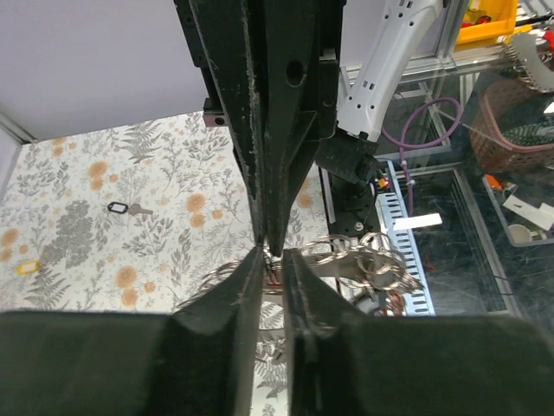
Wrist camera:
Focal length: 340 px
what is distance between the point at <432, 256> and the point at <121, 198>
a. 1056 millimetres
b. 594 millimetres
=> b
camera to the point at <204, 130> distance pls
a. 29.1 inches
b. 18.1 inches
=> a
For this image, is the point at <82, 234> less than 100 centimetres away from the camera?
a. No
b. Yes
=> b
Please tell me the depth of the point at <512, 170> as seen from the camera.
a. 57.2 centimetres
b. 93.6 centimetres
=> a
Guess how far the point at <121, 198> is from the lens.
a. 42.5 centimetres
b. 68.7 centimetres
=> b
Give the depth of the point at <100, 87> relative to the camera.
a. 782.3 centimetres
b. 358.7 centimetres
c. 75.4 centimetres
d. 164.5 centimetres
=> c
